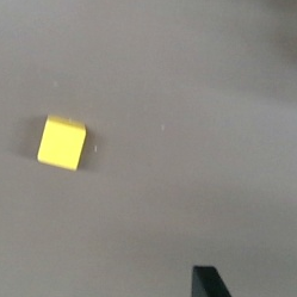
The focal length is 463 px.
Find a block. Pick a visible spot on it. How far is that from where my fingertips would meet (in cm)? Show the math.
Where the fingertips would meet: pixel (61, 277), depth ≈ 16.4 cm
Block: pixel (63, 141), depth ≈ 55.9 cm
Forward = object depth - fingertip depth = 55.9 - 16.4 = 39.5 cm
Right of the fingertips ≈ -2.2 cm
Down from the fingertips ≈ -2.1 cm
Distance = √(forward² + right² + down²) = √(39.5² + (-2.2)² + (-2.1)²) = 39.6 cm
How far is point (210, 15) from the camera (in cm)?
59.1
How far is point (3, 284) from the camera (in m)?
0.638
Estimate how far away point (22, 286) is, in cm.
63.8
